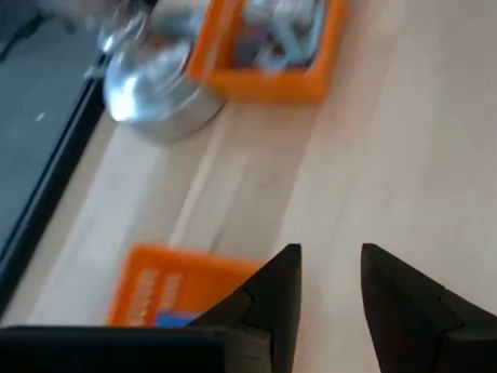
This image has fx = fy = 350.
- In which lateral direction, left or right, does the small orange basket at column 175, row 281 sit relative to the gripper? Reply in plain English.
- From the hand's current position, the small orange basket at column 175, row 281 is to the left.
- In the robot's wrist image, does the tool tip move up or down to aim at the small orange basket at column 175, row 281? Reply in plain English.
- To line up on the small orange basket at column 175, row 281, the camera view shows the gripper should go down.
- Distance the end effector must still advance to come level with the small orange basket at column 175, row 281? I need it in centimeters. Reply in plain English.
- The forward distance from the fingertips along the gripper's pointing direction to the small orange basket at column 175, row 281 is 14 cm.
